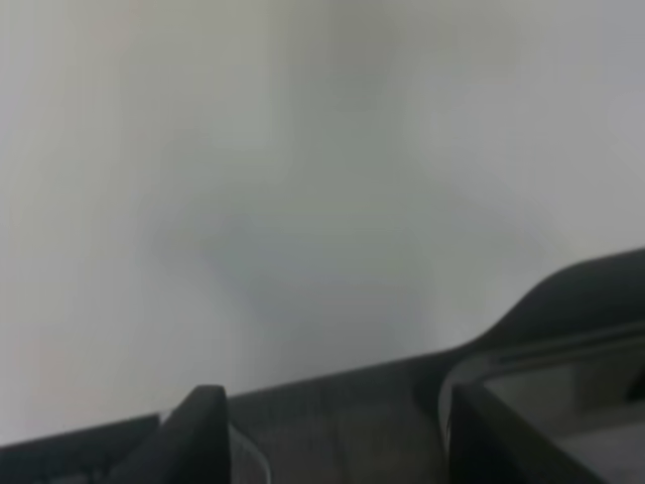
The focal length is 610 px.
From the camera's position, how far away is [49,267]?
30.1 centimetres

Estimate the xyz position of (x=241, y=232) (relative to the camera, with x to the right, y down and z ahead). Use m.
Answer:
(-0.038, -0.004, 0.289)

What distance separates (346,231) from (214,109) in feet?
0.271

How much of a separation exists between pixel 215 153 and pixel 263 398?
123 mm

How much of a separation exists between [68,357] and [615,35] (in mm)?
291

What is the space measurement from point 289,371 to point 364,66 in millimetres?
146

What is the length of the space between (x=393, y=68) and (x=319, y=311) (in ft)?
0.379

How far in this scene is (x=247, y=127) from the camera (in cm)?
28.2

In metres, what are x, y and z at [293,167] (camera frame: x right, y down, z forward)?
(-0.013, -0.033, 0.282)

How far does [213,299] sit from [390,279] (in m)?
0.085

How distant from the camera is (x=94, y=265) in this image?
299 millimetres

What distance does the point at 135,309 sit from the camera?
0.983ft

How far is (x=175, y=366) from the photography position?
30.1 centimetres

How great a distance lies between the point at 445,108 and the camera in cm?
27.1

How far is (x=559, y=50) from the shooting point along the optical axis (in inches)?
10.32

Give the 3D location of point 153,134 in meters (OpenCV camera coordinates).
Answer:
(-0.078, -0.049, 0.287)

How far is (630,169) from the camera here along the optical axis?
0.265 m

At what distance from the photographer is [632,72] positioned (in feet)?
0.851
